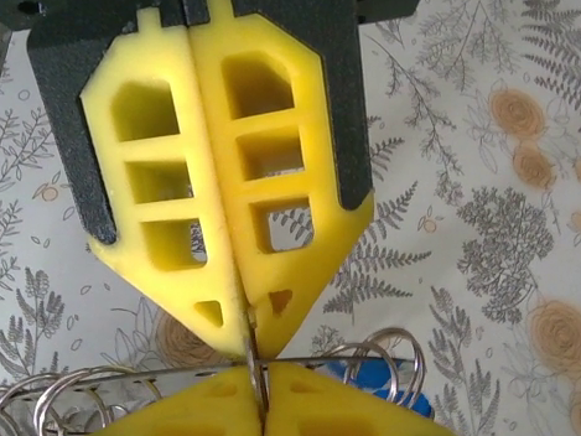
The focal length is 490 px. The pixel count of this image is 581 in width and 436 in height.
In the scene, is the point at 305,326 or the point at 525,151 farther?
the point at 525,151

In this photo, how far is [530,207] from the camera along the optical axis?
0.989 feet

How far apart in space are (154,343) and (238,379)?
0.147 meters

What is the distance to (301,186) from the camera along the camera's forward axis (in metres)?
0.082

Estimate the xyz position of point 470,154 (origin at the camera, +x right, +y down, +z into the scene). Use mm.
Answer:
(111, -40, 307)

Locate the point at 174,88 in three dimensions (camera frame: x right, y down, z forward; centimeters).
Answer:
(-1.9, -2.1, 7.5)

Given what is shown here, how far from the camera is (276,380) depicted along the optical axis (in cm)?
8.3

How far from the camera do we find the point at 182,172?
87mm

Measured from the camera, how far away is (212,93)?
0.077 metres

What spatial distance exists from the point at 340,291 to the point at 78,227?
0.134m

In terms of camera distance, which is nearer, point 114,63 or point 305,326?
point 114,63

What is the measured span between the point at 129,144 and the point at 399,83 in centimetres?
26.8

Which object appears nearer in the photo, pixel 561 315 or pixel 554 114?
pixel 561 315

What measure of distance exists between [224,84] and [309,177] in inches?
0.81

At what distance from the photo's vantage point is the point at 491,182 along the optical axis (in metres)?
0.302

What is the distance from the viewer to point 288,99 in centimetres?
8.6

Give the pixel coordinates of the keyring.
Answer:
(104, 377)

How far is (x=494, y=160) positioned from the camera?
310 millimetres
